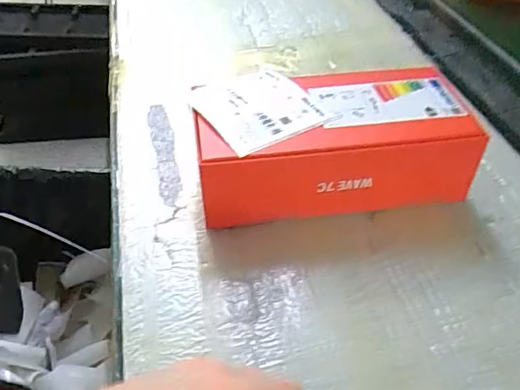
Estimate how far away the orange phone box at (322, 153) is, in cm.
34.1
